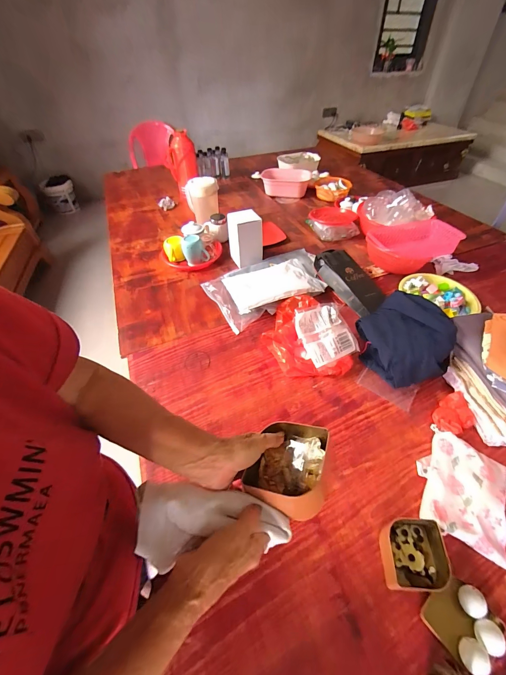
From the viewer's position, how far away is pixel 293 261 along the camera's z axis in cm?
112.7

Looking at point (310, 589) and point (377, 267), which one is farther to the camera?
point (377, 267)

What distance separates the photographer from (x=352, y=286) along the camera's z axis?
0.982 metres

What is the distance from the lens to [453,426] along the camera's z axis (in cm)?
69.3

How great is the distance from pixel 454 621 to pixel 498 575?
0.118 m

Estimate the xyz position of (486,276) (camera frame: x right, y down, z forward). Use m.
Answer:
(0.970, -0.260, 1.110)

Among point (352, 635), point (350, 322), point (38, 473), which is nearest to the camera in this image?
point (38, 473)

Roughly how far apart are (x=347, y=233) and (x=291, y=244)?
27.4 centimetres

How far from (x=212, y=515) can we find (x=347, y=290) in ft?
2.796

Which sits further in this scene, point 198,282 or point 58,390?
point 198,282

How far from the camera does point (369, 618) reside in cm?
52.9

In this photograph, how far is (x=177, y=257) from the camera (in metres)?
1.195

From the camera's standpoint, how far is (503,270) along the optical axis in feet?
3.784

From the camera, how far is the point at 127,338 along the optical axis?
0.946m

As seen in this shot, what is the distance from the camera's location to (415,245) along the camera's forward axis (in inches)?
44.79

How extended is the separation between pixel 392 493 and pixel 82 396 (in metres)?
0.634

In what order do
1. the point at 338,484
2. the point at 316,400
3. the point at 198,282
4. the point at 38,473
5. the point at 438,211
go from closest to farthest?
the point at 38,473
the point at 338,484
the point at 316,400
the point at 198,282
the point at 438,211

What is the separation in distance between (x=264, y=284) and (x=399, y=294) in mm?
450

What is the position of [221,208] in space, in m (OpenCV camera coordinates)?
(-0.182, -0.772, 1.614)

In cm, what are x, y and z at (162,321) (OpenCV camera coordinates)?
(-30.2, -6.6, 98.7)

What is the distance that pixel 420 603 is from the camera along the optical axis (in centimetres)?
53.0

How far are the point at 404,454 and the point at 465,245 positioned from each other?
1.123 meters

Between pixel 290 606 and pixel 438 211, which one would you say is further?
pixel 438 211
